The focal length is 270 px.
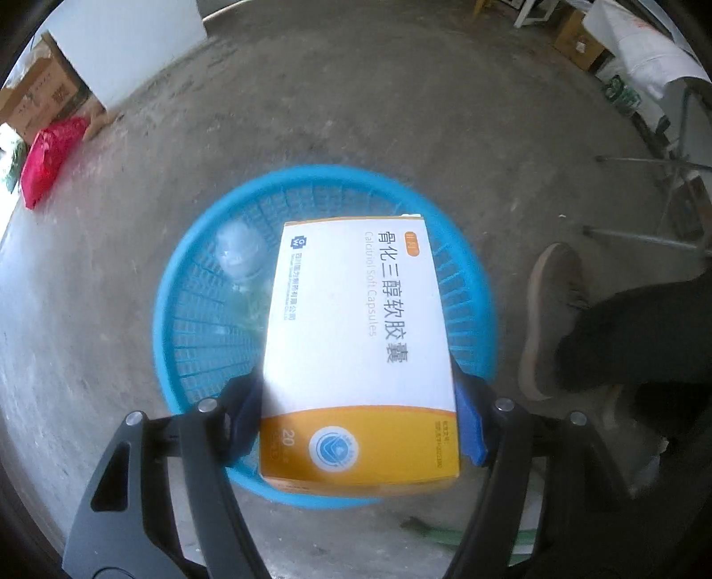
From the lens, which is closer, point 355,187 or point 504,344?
point 355,187

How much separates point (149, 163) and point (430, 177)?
538mm

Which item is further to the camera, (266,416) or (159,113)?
(159,113)

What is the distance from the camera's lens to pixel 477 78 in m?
0.484

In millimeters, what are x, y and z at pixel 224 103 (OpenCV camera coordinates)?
(-272, -373, 417)

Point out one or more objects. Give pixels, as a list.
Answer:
- red bag (48, 155)
- clear plastic bottle (237, 254)
- round blue mesh basket (208, 320)

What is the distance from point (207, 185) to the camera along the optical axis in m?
0.382

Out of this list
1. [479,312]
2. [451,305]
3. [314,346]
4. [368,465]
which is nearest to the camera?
[368,465]

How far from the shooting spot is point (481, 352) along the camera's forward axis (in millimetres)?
165

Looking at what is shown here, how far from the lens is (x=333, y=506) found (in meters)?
0.138

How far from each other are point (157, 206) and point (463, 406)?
517mm

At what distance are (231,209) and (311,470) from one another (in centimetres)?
16.5

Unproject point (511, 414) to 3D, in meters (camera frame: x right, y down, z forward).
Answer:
(0.048, 0.040, 0.069)

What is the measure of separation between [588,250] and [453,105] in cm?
41.6

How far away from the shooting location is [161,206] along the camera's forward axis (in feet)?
1.219

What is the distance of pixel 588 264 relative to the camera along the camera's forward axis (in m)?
0.416

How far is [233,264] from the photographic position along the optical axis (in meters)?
0.175

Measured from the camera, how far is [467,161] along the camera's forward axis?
0.424 metres
